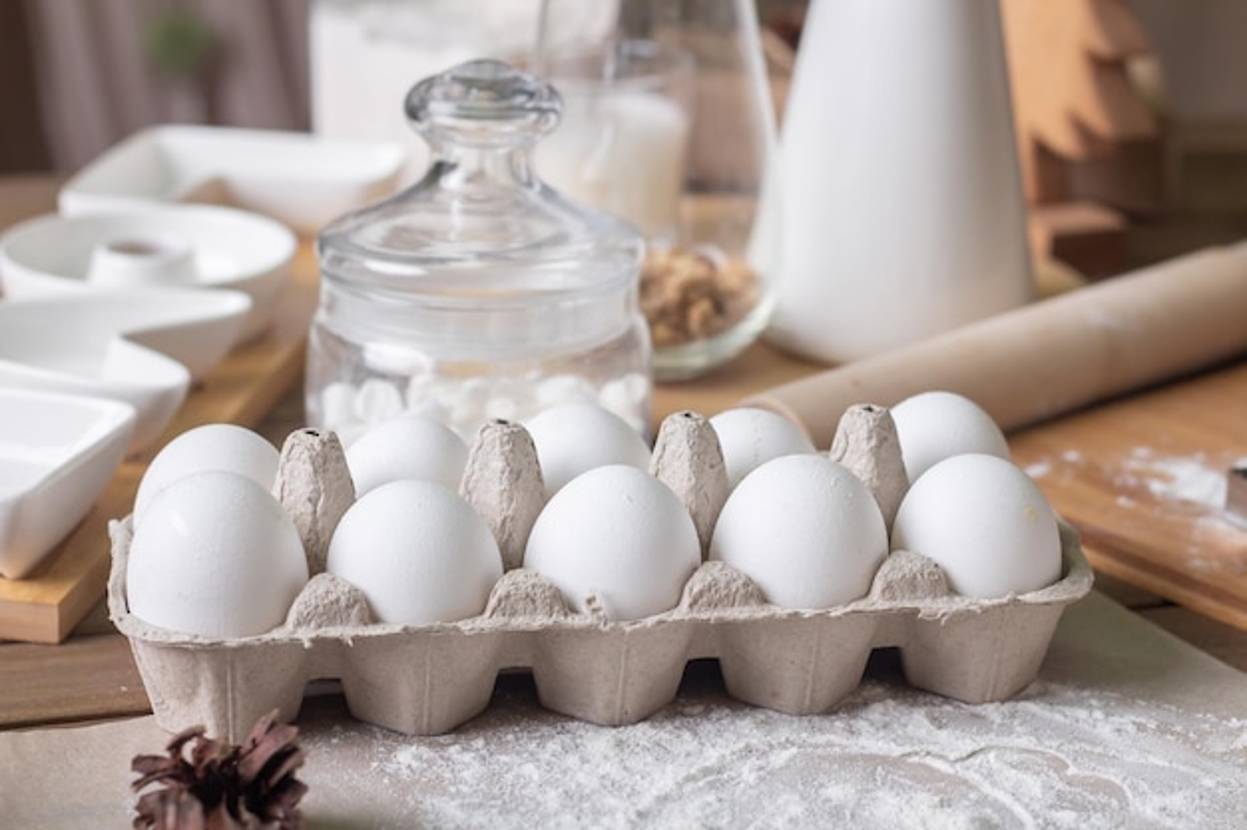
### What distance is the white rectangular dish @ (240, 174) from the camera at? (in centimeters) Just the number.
109.3

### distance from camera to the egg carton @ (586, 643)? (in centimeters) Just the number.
68.3

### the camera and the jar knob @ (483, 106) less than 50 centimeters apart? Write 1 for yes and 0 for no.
0

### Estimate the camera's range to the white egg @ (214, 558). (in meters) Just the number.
0.660

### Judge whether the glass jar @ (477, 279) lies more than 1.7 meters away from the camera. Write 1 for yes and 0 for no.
0

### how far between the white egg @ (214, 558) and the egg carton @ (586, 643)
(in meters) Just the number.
0.098

